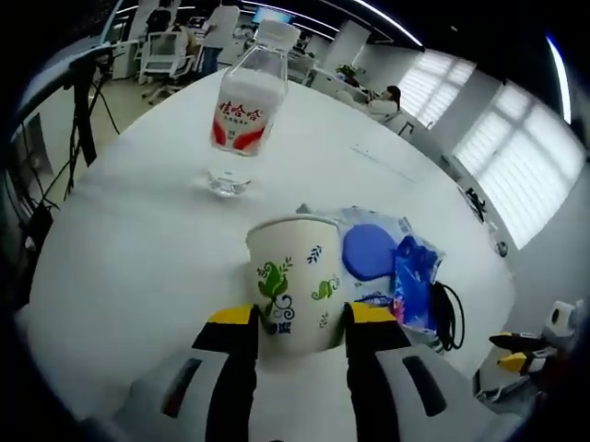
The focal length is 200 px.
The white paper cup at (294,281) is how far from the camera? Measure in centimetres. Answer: ~10.1 cm.
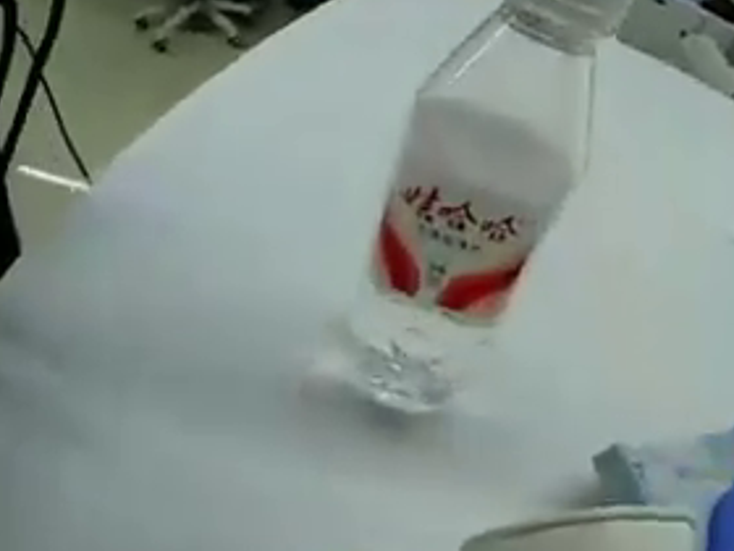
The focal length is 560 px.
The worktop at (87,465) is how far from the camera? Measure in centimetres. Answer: ~18.2 cm.
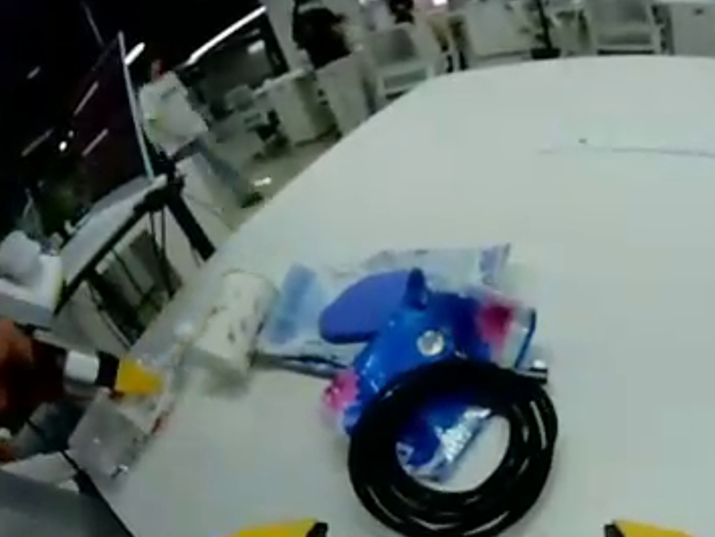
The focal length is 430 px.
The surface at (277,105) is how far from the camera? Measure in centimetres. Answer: ~389.1 cm.
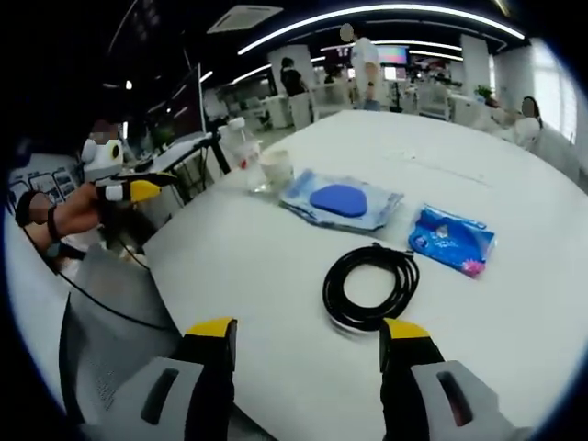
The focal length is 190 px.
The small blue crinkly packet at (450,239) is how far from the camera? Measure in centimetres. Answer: ~22.6 cm.
